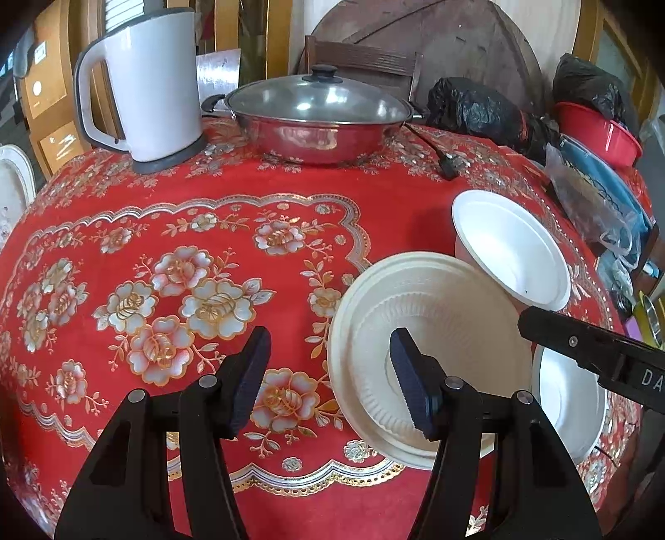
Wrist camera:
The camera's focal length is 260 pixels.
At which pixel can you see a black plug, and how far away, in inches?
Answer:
(449,166), 13.0 in
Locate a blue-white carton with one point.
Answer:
not in the image
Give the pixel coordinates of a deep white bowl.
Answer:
(511,249)
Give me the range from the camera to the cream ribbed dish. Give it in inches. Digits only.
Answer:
6.9
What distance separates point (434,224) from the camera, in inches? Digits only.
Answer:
10.8
